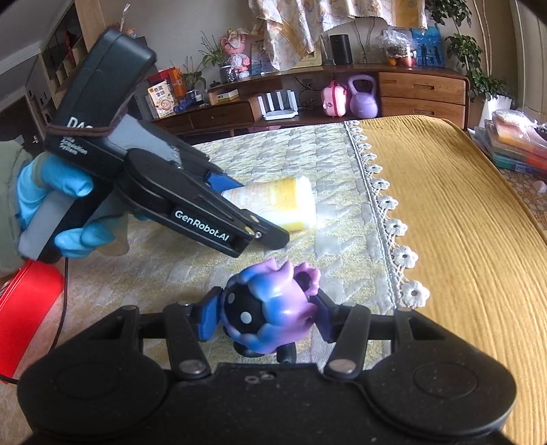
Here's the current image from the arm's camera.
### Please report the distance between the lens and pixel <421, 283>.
Approximately 15.5cm.

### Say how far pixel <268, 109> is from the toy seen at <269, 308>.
Approximately 179.9cm.

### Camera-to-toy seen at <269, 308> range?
Approximately 10.8cm.

